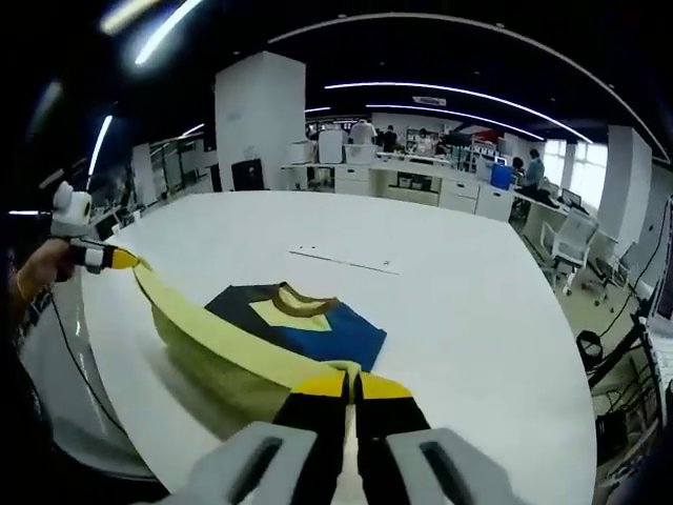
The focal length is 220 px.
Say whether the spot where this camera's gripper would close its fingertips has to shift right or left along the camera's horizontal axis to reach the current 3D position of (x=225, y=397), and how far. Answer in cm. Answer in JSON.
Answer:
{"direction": "left", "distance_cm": 16.9}

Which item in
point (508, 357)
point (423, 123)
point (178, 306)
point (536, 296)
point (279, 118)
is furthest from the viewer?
point (423, 123)

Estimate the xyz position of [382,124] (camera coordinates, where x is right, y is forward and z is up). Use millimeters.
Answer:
(968, 5179, 4080)

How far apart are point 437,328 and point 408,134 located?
20.489 feet

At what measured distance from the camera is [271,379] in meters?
0.119

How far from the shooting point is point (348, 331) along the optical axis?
34.1 centimetres

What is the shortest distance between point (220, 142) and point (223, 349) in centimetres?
347.7

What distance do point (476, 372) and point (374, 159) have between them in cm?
253.5

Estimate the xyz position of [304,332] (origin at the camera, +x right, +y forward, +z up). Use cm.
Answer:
(-6.9, 33.9, -9.9)

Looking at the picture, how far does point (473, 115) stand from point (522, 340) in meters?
6.507

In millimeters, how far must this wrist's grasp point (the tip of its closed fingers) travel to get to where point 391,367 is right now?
190

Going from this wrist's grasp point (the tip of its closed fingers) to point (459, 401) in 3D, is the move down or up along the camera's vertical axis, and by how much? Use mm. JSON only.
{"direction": "down", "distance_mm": 121}

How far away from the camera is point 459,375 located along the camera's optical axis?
269mm

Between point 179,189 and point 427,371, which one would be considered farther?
point 179,189

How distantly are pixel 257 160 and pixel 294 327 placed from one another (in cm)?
264.4

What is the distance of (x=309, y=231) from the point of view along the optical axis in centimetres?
68.2

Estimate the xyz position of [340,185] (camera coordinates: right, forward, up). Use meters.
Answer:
(-0.081, 2.319, 0.936)

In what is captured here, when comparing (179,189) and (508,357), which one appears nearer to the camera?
(508,357)

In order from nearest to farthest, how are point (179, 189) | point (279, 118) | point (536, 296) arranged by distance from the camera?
point (536, 296)
point (279, 118)
point (179, 189)

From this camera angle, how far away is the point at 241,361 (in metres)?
0.126

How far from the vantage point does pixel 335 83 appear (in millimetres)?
3638

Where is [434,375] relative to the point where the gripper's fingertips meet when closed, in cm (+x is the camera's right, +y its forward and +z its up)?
(11.3, 14.7, -9.4)

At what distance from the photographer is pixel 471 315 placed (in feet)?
1.221

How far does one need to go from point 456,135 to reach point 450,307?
5942 mm

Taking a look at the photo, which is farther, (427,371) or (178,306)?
(427,371)

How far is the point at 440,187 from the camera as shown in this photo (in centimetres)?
204.3

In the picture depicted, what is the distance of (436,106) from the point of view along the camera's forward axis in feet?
14.604
